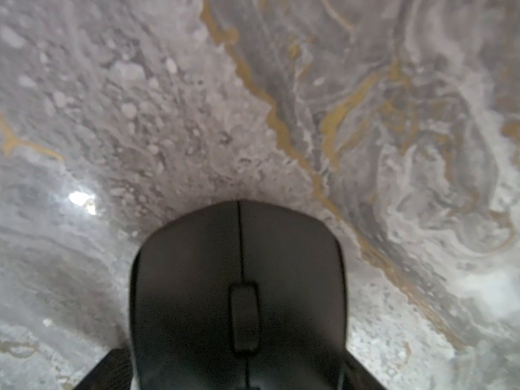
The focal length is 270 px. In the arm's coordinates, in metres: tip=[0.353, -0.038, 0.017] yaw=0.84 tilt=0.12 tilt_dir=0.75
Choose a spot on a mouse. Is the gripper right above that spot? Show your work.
Mouse: at (239, 289)
Spot straight below the gripper: (225, 345)
Error right in the image ≈ 0.002 m
Error up in the image ≈ 0.045 m
Image right, in the arm's axes = (cos(yaw), sin(yaw)) = (cos(0.84), sin(0.84)) = (0.667, 0.745)
Image up, in the arm's axes = (-sin(yaw), cos(yaw)) = (-0.745, 0.667)
Move = error right · image right + error up · image up = 0.002 · (0.667, 0.745) + 0.045 · (-0.745, 0.667) = (-0.032, 0.032) m
Goal = tip + move = (0.353, -0.038) + (-0.032, 0.032) = (0.321, -0.006) m
Length of the move = √((-0.032)² + 0.032²) = 0.045 m
Lined up (within 0.02 m)? 0.045 ≥ 0.02, so no
